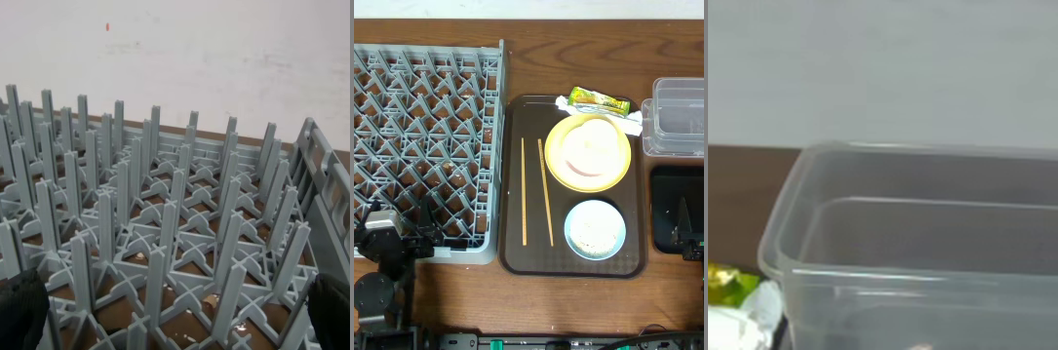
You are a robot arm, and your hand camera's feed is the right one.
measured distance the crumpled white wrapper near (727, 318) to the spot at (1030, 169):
0.178 metres
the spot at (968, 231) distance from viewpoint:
0.375 metres
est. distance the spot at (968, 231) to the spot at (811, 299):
0.130 metres
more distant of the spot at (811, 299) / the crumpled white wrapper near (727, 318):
the crumpled white wrapper near (727, 318)
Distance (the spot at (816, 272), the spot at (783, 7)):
0.362 metres
